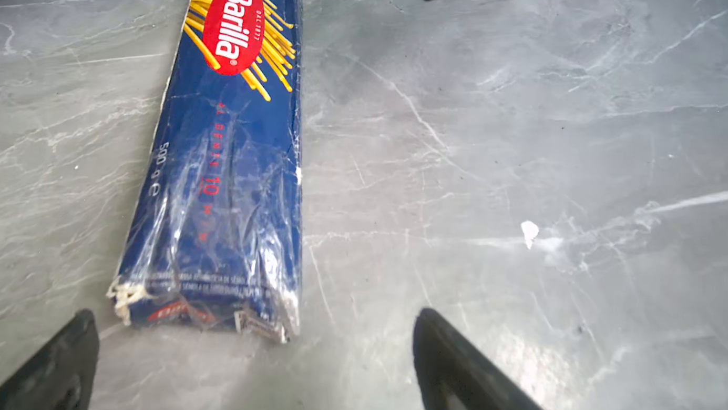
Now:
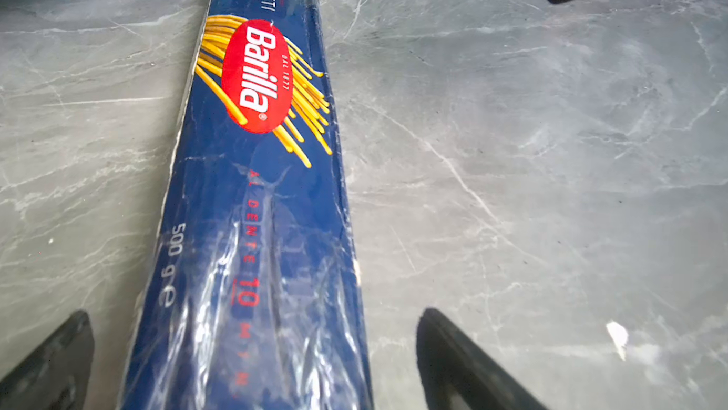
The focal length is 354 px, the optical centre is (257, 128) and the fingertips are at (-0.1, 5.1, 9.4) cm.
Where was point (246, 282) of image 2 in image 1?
[210, 179]
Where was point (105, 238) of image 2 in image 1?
[117, 164]
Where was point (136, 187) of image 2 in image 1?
[140, 126]
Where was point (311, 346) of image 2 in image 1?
[252, 217]
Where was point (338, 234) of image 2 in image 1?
[286, 149]
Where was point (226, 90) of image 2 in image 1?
[205, 42]
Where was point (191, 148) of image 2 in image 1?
[176, 89]
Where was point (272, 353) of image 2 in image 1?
[224, 222]
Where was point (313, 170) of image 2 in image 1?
[272, 102]
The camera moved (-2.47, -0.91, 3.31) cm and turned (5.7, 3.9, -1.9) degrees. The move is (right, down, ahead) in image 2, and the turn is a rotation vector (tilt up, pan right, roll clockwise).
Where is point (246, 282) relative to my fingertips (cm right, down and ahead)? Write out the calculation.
Match in image 1: (210, 179)
Lens distortion: small, but non-square pixels can throw off triangulation
Estimated depth ≈ 9.8 cm
Right of the camera ≈ -0.3 cm
Down from the camera ≈ 4.0 cm
From the fingertips = (right, down, depth) − fingertips = (-0.3, 4.0, 9.8) − (-0.1, 5.1, 9.4) = (-0.2, -1.1, 0.4) cm
If I closed now, would that point be between the fingertips? maybe
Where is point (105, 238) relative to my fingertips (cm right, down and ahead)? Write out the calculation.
Match in image 1: (117, 164)
Lens distortion: small, but non-square pixels can throw off triangulation
Estimated depth ≈ 14.7 cm
Right of the camera ≈ -6.3 cm
Down from the camera ≈ 4.3 cm
From the fingertips = (right, down, depth) − fingertips = (-6.3, 4.3, 14.7) − (-0.1, 5.1, 9.4) = (-6.2, -0.8, 5.3) cm
If I closed now, would that point be between the fingertips? no
